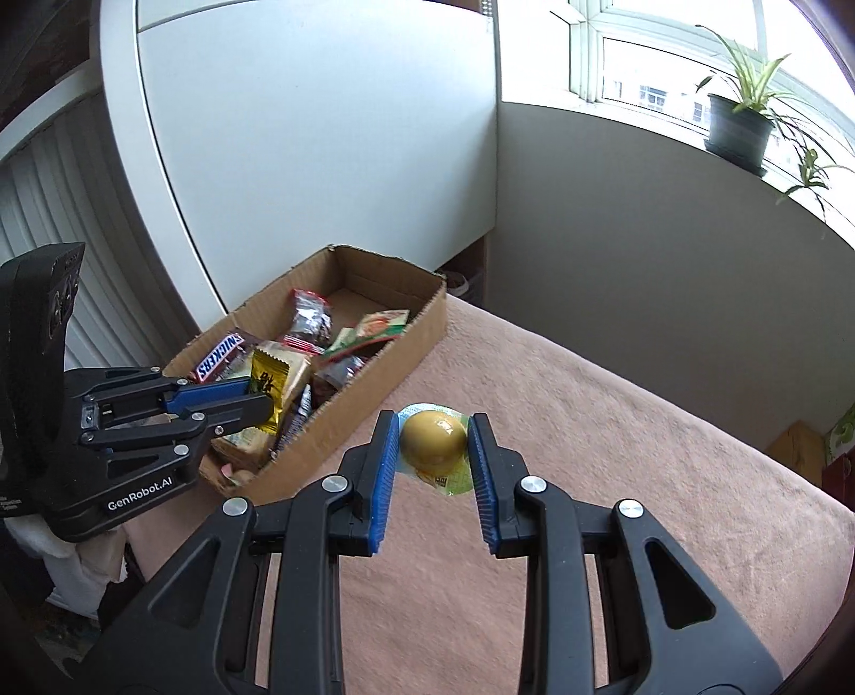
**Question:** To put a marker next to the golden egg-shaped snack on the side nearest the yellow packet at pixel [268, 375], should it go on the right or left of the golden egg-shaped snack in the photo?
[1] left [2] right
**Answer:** [1] left

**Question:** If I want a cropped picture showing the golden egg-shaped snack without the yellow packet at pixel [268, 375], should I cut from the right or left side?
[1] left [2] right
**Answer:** [1] left

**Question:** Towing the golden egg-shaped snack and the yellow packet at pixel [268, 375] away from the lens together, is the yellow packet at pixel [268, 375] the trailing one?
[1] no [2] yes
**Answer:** [1] no

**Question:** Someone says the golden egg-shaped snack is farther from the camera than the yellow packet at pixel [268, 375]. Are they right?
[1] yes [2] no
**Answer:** [2] no

